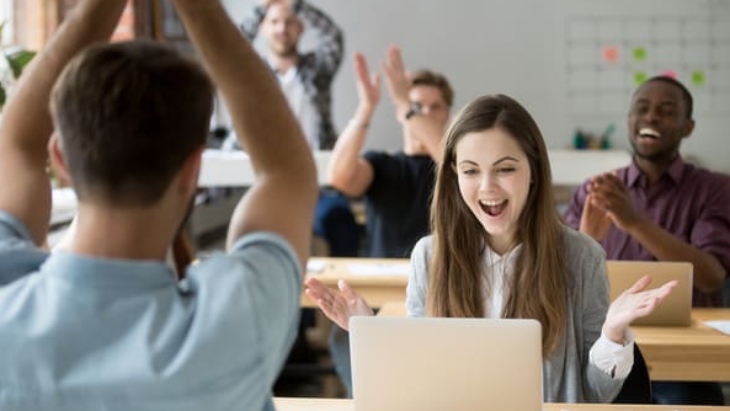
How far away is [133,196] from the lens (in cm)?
102

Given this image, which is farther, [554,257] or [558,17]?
[558,17]

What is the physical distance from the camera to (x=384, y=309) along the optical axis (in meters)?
3.24

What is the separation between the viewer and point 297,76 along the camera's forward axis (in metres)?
5.90

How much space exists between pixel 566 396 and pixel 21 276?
155cm

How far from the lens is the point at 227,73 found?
1.07m

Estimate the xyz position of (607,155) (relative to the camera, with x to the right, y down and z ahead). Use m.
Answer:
(1.19, -0.24, 5.40)

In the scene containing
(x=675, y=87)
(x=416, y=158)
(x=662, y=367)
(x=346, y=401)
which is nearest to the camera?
(x=346, y=401)

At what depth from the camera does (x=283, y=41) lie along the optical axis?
5.80m

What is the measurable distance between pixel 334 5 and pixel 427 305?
4843 mm

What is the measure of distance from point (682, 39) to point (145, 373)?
256 inches

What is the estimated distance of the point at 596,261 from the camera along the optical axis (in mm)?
2410

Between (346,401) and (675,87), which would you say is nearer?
(346,401)

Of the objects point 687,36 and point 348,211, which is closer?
point 348,211

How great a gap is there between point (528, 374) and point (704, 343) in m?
1.22

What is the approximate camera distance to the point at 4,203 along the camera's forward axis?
3.73 feet

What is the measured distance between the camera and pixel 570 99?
7.04m

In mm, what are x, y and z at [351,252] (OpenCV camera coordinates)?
(-71, 247, 5762)

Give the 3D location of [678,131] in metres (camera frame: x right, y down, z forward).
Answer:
(1.04, -0.25, 3.67)

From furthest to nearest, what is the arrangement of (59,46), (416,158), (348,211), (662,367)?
(348,211) > (416,158) > (662,367) > (59,46)

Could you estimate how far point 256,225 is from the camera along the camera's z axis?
1.07 m

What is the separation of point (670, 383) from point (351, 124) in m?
1.80

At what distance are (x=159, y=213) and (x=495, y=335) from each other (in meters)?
0.91
